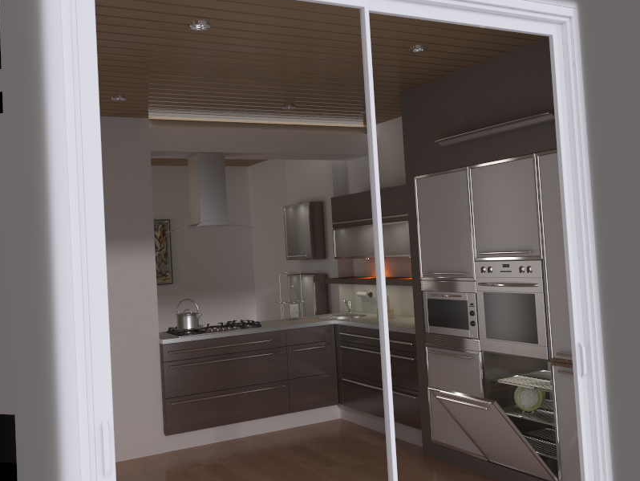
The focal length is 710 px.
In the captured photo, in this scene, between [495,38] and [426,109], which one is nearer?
[495,38]

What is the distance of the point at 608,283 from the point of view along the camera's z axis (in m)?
3.30

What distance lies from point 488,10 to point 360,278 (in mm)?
3915

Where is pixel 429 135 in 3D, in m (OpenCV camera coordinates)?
(0.78, -0.75, 5.08)

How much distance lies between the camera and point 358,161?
7020 millimetres

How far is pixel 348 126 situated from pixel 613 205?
3687mm

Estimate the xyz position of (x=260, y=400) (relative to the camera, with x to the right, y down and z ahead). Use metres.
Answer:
(-0.51, 1.35, 6.08)

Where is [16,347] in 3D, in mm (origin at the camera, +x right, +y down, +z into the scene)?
(-877, 308, 2064)

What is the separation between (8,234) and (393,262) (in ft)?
15.7

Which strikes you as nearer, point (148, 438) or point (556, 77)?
point (556, 77)

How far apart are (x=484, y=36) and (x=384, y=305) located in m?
2.01

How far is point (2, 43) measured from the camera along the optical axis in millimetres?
2073

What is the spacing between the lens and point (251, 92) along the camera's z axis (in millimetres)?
5074

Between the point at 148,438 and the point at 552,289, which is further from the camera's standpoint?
the point at 148,438

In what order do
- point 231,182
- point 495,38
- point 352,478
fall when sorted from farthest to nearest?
point 231,182
point 352,478
point 495,38

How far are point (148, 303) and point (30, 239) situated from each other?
12.2 feet

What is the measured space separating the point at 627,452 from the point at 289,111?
3.65 metres

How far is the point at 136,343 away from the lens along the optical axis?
5670 mm

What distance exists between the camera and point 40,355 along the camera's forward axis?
2.10m

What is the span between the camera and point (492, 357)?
477 cm

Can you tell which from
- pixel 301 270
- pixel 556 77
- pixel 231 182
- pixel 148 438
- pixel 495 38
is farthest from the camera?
pixel 231 182

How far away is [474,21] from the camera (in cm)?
304

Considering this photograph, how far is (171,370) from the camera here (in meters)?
5.72
